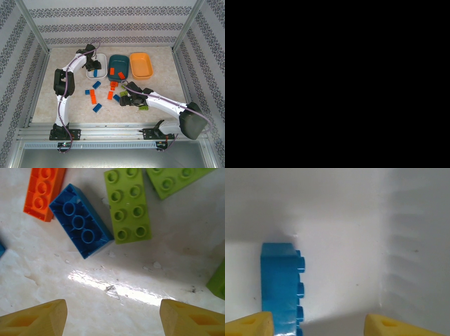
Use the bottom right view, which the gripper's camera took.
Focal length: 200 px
the blue lego at (280, 299) z-depth ... 10 centimeters.
side shift to align with the blue lego at (280, 299) ... Left by 2 centimeters.
